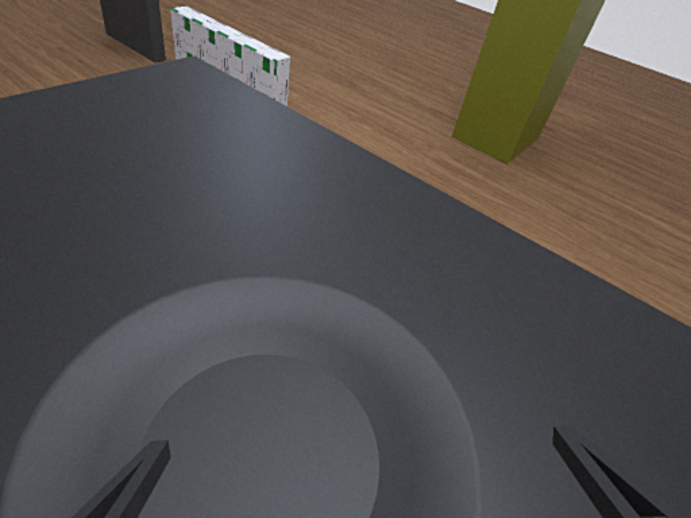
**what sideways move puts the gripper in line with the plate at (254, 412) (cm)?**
5 centimeters to the left

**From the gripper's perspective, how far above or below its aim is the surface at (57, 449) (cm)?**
6 centimeters down

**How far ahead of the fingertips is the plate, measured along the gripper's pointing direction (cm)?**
approx. 12 centimeters

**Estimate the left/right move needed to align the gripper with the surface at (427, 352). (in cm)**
4 centimeters to the right

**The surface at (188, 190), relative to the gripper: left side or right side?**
left

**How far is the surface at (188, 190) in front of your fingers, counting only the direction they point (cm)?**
approx. 27 centimeters

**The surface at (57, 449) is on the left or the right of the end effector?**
left

